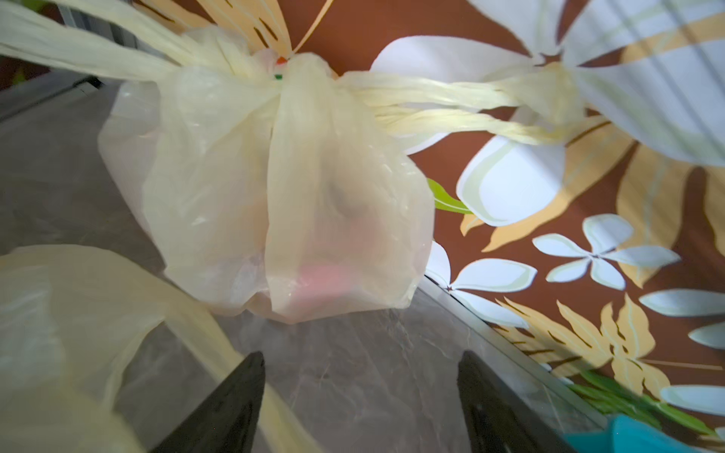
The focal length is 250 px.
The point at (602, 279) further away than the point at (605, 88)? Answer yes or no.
yes
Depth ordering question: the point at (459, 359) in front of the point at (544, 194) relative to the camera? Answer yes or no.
no
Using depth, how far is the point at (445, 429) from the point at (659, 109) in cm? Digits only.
30.2
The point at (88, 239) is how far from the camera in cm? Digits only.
18.3
